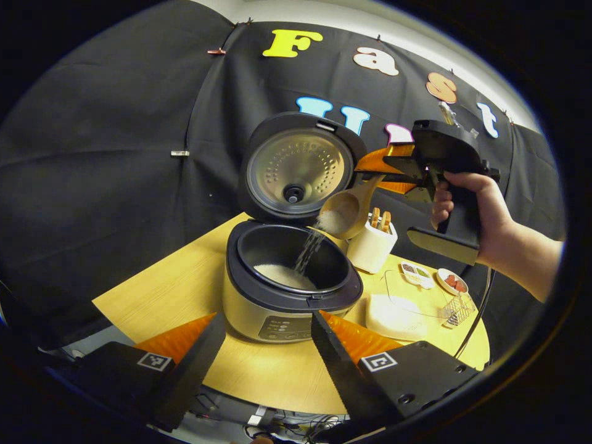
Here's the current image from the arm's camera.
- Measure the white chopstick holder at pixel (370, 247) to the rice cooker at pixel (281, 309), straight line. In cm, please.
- 45.0 cm
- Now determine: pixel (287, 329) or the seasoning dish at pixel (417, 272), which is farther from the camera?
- The seasoning dish at pixel (417, 272)
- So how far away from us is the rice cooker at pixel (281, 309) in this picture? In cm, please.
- 21.0 cm
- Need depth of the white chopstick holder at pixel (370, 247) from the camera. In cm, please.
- 58.2 cm
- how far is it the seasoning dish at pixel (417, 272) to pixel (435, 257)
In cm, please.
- 32.3 cm
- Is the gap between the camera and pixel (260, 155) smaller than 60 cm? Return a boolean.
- True
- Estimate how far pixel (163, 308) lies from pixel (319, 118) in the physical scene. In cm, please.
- 45.1 cm
